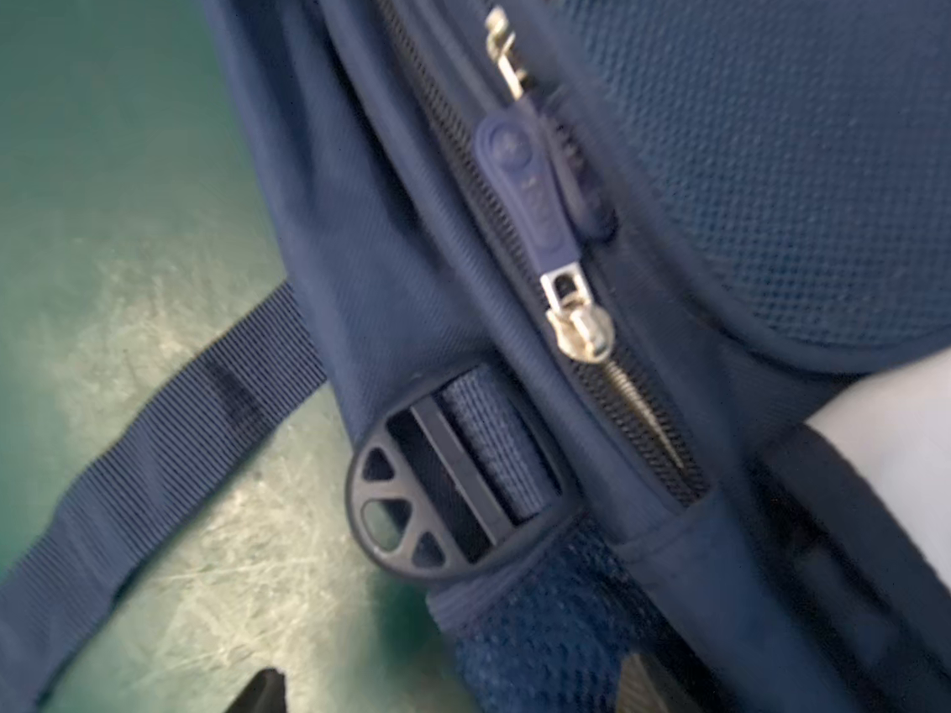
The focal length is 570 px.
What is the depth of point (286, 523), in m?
0.135
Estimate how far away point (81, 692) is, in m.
0.132
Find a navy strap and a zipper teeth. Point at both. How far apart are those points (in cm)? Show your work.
Navy strap: at (248, 380), depth ≈ 13.4 cm
Zipper teeth: at (651, 432), depth ≈ 9.7 cm
Gap in the image plane ≈ 8.2 cm
Depth gap = 13.4 − 9.7 = 3.7 cm
Total distance = √(gap in the image plane² + depth gap²) = √(8.2² + 3.7²) = 9.0 cm
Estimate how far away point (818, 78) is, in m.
0.095
